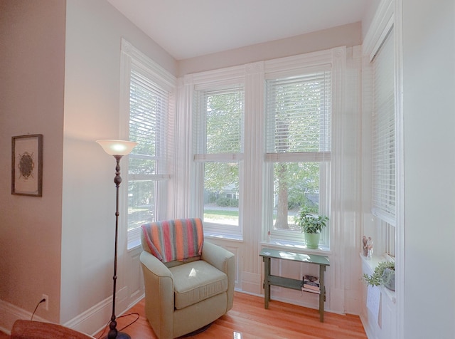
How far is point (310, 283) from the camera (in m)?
2.19
